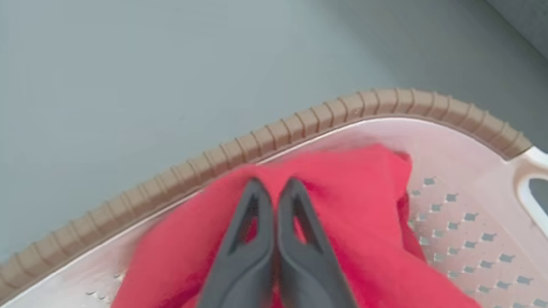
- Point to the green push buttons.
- I can't see the green push buttons here.
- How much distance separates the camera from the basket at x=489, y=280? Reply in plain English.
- 22.3 cm.
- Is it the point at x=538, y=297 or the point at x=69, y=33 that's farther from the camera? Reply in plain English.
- It would be the point at x=69, y=33.
